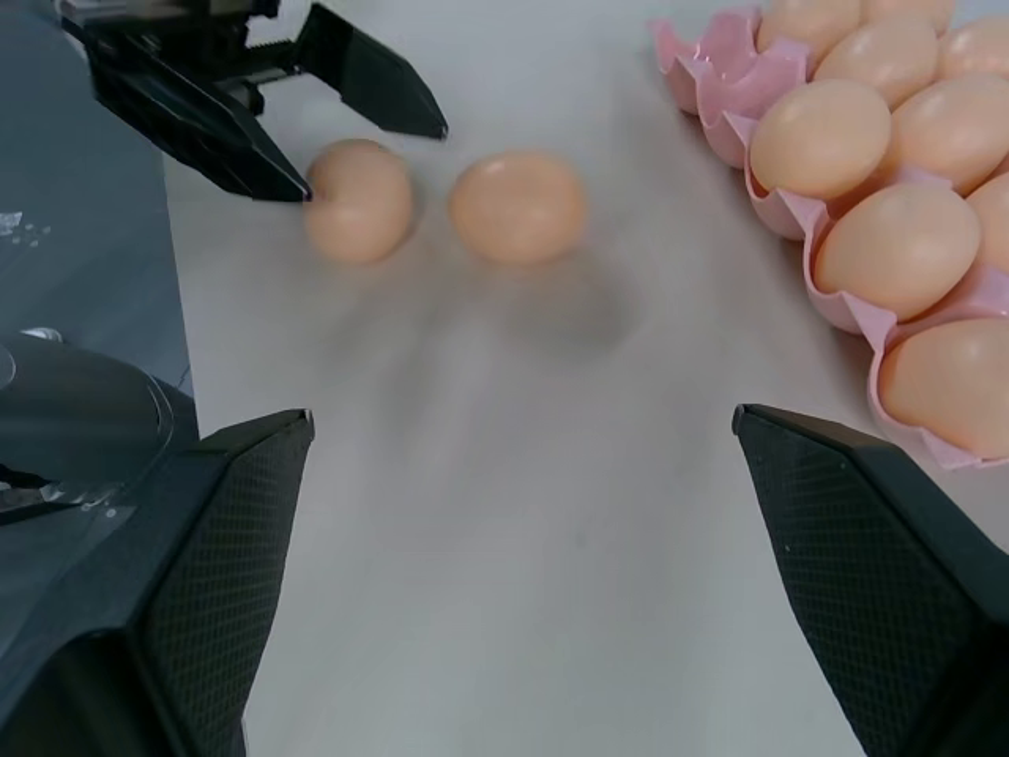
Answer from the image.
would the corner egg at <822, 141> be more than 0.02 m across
yep
